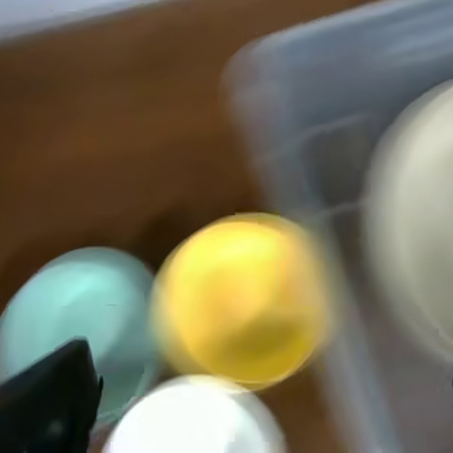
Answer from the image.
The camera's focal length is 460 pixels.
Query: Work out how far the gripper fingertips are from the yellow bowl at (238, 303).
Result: 28.6 cm
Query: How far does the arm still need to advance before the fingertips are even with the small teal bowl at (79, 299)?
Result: 23.3 cm
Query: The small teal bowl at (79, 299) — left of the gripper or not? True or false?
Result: true
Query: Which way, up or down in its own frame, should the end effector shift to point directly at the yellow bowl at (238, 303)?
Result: down
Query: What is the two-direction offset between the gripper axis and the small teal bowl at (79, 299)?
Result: 16.8 cm left and 16.9 cm down
